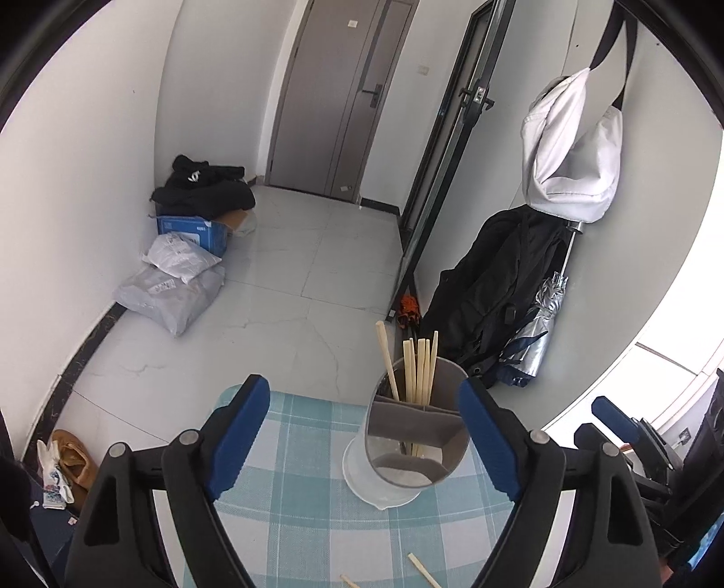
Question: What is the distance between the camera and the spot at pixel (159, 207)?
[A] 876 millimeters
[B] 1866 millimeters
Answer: [A]

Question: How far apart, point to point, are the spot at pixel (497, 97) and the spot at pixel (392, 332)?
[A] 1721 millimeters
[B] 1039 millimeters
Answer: [B]

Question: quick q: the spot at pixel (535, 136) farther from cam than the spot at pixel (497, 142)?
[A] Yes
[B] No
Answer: [B]

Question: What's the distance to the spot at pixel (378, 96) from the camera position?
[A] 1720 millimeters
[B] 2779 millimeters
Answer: [A]

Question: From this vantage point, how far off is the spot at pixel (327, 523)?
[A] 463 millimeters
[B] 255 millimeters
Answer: [B]

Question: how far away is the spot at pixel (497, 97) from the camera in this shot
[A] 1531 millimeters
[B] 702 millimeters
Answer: [B]

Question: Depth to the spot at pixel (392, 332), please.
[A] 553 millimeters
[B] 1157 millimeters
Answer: [B]

